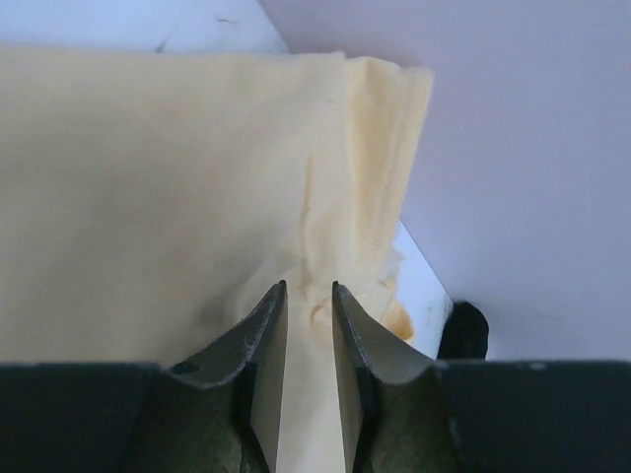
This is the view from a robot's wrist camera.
nearer the camera, the spot at pixel (93, 229) or the spot at pixel (377, 125) ... spot at pixel (93, 229)
sensor-to-spot at pixel (630, 284) distance (cm) ... 27.0
camera range to the spot at pixel (82, 123) (cm) ... 11.4
the spot at pixel (557, 285) to the spot at pixel (93, 229) straight line (cm) ... 32.4
camera range to the spot at pixel (557, 285) (cm) ... 30.4
farther from lens, the spot at pixel (265, 371) or the spot at pixel (402, 24) ... spot at pixel (402, 24)
